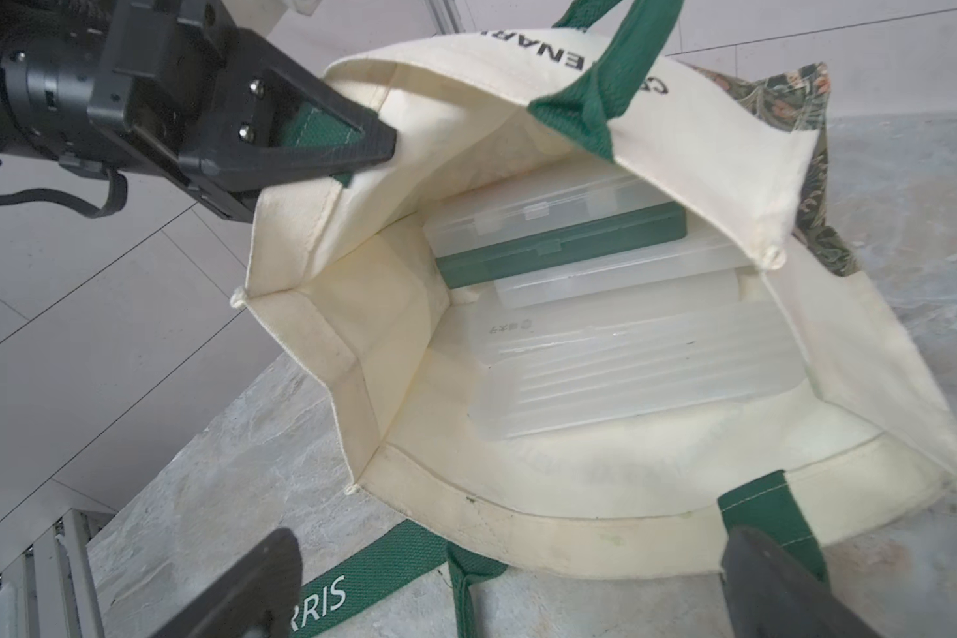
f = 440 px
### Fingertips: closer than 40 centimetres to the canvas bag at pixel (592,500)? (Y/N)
Y.

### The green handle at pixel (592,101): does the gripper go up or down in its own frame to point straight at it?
Up.

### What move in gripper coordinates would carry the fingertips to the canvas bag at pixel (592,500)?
Right by 4.8 centimetres, down by 14.4 centimetres, forward by 13.0 centimetres.

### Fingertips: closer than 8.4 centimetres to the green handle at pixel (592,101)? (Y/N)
N.

